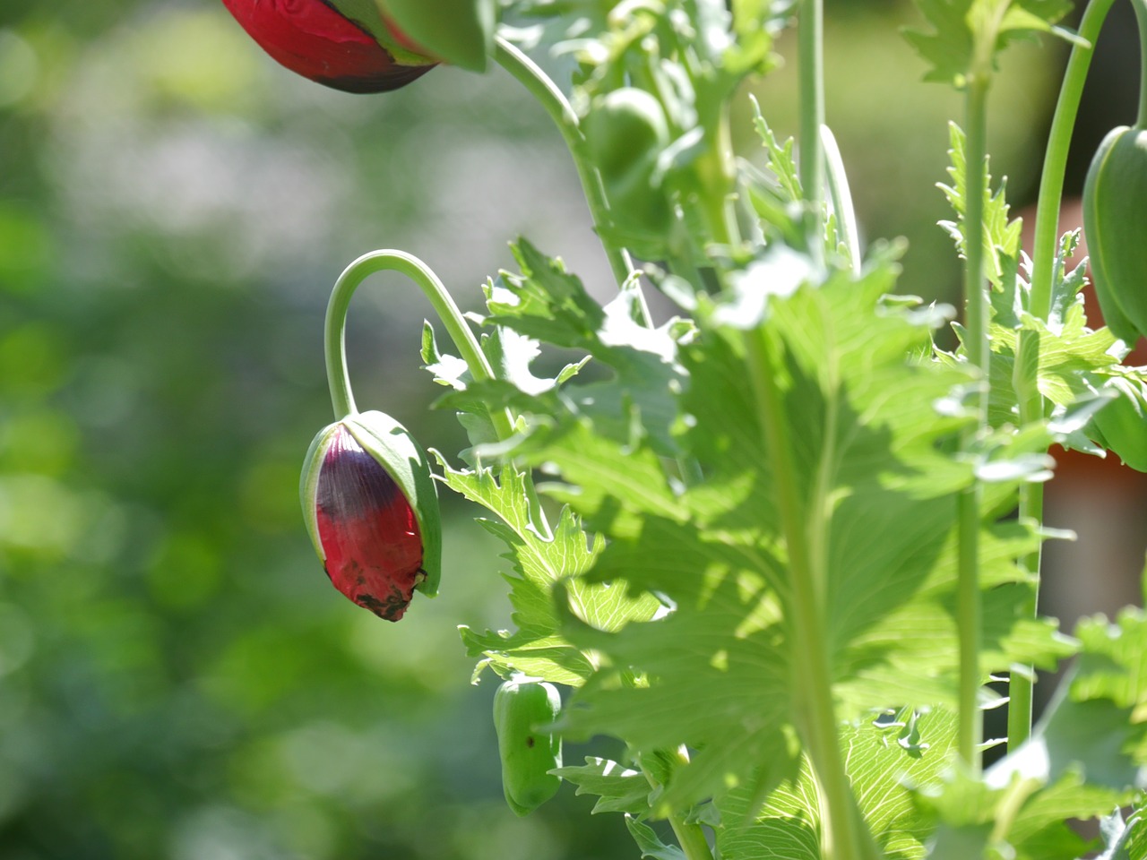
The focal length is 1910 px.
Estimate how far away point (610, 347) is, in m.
0.262
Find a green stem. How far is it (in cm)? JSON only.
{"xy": [979, 408], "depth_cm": 26.3}
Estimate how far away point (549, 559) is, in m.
0.311
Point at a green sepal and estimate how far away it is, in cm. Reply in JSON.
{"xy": [398, 468], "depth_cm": 32.1}
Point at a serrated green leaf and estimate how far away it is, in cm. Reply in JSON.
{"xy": [541, 580], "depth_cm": 31.1}
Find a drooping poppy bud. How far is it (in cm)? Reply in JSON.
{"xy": [373, 512], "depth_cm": 31.8}
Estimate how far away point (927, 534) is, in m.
0.260
